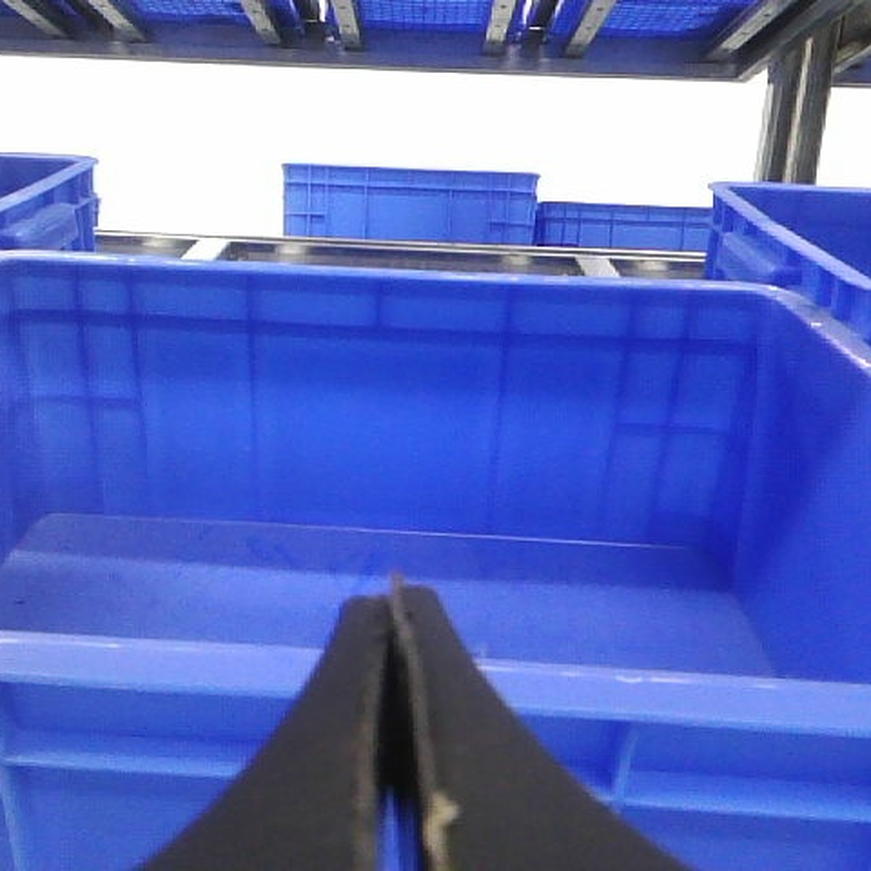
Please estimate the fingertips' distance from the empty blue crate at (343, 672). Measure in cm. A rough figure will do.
3
